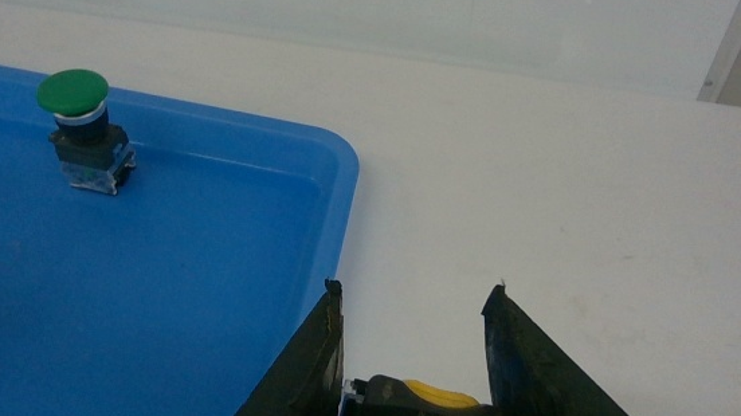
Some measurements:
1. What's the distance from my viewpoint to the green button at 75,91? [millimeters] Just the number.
298
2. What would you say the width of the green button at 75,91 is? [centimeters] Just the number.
3.7
